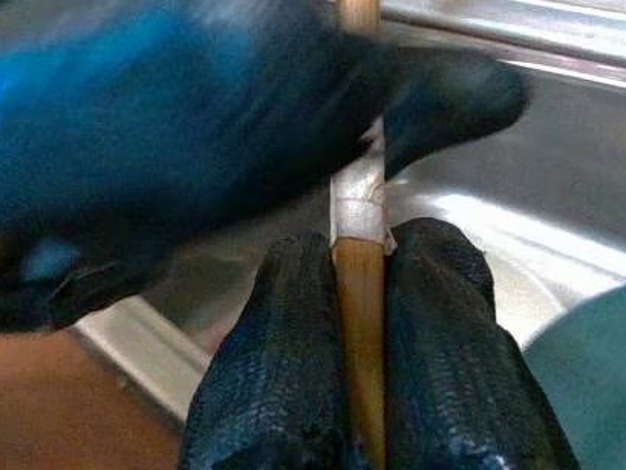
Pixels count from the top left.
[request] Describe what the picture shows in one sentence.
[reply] Two dark textured gripper fingers hold a thin wooden stick with a pale band around it, while a blurry dark blue and black glove-like shape reaches across it above a metal sink.
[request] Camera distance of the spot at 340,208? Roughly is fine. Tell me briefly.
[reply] Around 0.09 m.
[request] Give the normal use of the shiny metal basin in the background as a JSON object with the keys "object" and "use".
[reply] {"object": "sink", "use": "washing dishes, food or hands"}
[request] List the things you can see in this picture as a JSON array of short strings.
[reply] ["black gripper fingers", "dark blue and black gloved hand", "wooden stick with a pale wrapped band", "shiny metal sink", "reddish-brown surface", "teal rounded object"]
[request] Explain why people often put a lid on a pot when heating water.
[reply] A lid traps heat and steam, so the water boils faster.
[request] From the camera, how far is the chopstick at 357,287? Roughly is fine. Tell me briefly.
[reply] About 0.08 m from the camera.
